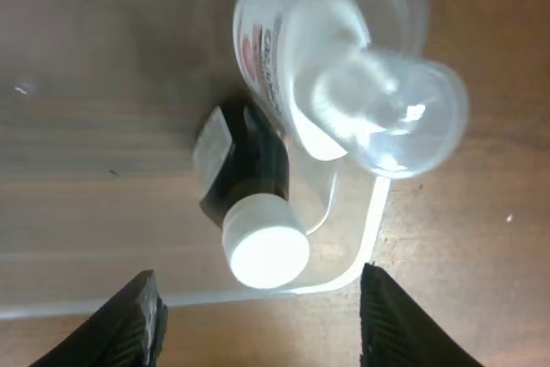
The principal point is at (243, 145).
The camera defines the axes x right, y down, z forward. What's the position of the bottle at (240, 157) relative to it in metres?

(-0.001, 0.005, 0.174)

